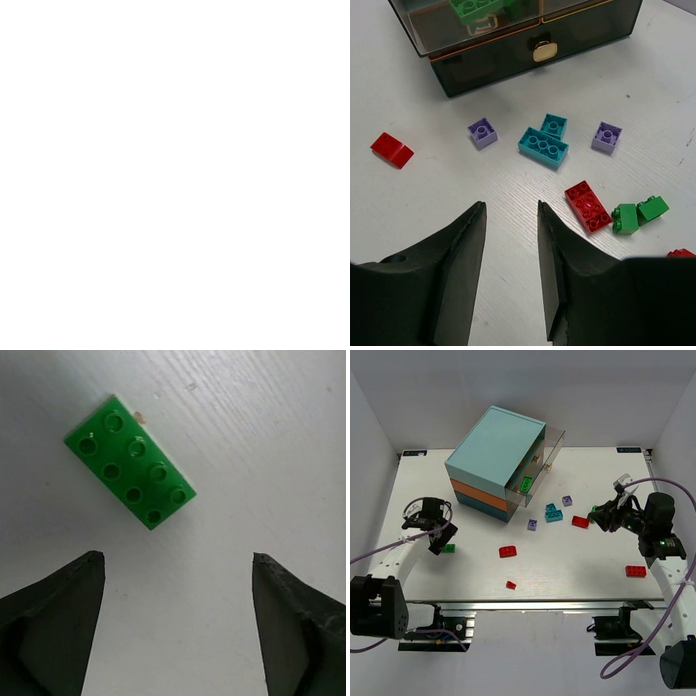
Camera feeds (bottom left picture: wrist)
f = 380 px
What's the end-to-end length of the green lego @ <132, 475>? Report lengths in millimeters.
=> 63 mm
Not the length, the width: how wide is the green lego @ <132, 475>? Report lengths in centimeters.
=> 3.1 cm
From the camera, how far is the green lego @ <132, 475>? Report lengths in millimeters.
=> 186 mm
